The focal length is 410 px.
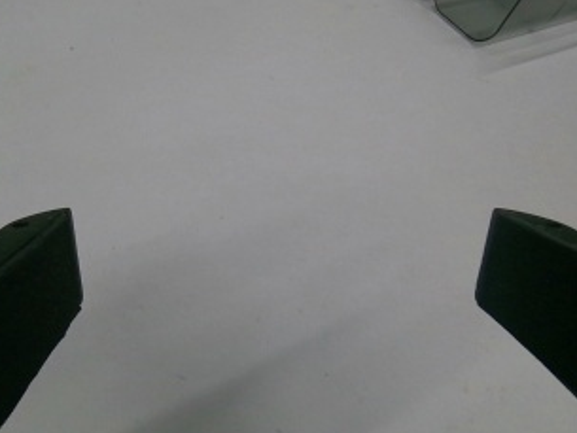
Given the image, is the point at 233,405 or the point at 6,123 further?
the point at 6,123

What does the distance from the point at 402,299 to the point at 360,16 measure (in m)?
0.203

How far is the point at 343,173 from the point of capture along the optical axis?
214 millimetres

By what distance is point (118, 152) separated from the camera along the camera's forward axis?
0.193 meters

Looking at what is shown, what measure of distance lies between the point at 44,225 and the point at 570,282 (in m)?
0.099

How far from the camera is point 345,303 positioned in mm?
178

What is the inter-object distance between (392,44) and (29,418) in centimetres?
28.2

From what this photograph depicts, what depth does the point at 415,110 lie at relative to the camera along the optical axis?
249mm

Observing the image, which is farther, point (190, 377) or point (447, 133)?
point (447, 133)

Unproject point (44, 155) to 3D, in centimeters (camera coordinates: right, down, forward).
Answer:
(-11.5, -2.9, 18.4)

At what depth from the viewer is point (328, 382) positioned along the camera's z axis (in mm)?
160

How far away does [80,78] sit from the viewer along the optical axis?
0.212 metres

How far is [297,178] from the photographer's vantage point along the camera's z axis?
206mm

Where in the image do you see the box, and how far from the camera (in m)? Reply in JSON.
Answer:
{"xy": [479, 12], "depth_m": 0.296}

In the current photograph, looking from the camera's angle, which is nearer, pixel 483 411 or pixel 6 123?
pixel 483 411

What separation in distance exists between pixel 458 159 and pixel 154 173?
16.3cm

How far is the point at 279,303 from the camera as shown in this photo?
171mm

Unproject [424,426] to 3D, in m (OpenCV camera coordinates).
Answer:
(0.051, 0.080, 0.159)
